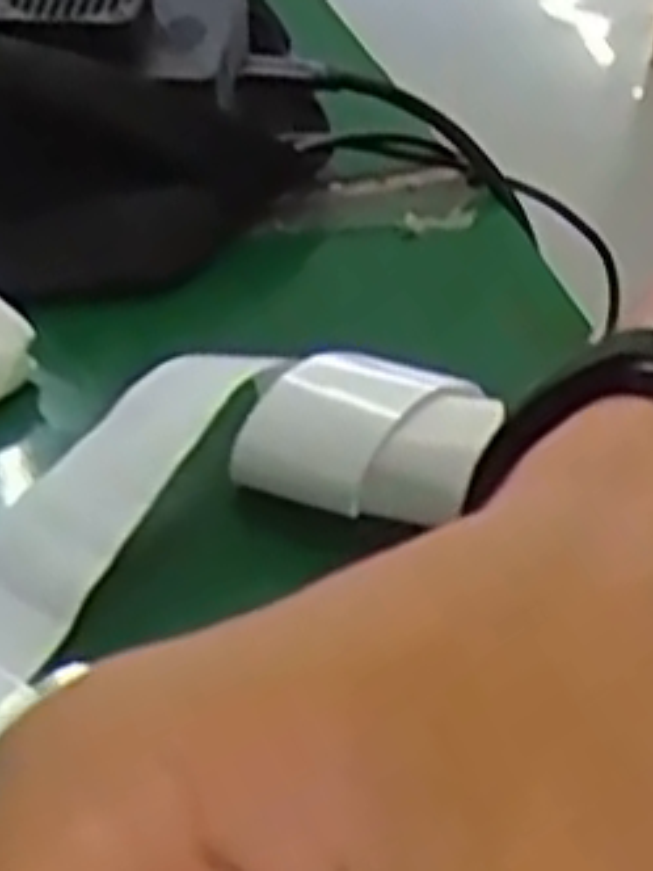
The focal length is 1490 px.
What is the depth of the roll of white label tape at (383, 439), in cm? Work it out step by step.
Edge pixels: (250, 412), (473, 469)
Real size ≈ 5.2 cm
Size in pixels = √((473 - 250)² + (469 - 412)²) = 230 px
Distance = focal length · real size / size in pixels = 1490 · 5.2 / 230 = 33.7 cm
